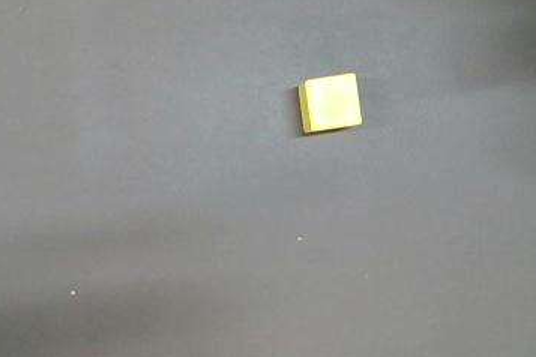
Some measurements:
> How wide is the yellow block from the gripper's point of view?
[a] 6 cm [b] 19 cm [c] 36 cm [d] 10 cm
a
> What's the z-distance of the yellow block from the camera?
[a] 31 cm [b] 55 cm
b
